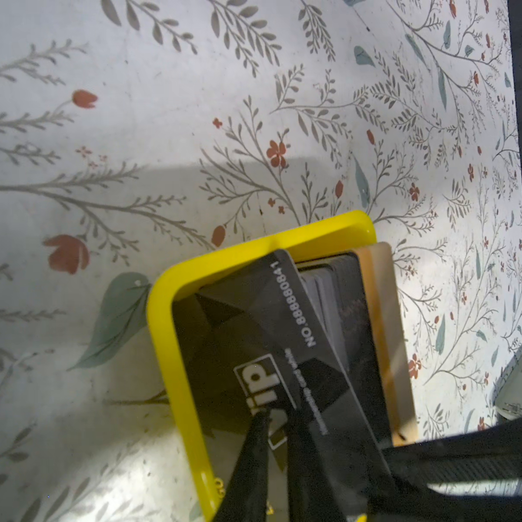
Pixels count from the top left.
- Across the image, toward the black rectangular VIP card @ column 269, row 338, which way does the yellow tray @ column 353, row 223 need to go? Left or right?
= left
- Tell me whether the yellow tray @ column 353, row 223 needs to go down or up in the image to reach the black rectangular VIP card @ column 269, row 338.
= down
